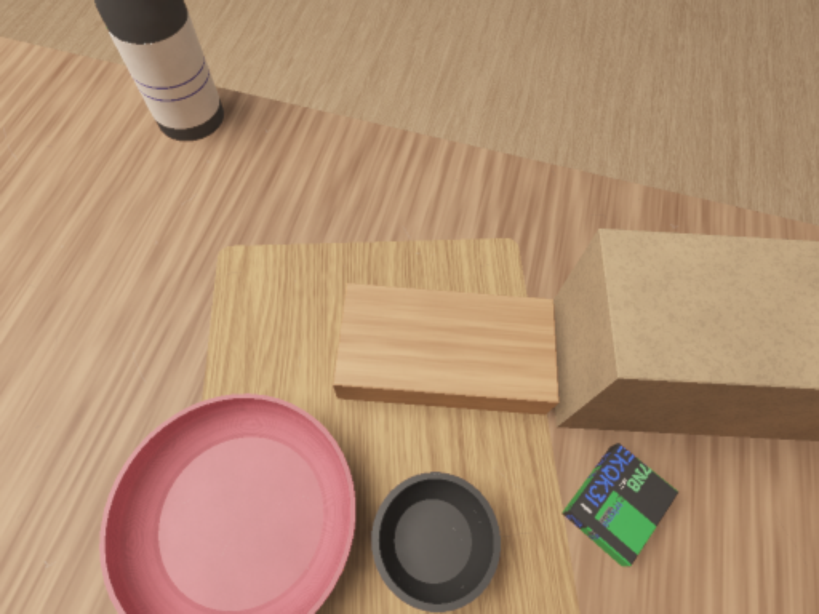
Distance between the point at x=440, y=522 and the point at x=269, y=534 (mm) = 101
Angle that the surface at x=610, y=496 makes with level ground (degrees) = 0
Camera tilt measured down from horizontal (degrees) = 65
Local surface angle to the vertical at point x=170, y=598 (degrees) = 56
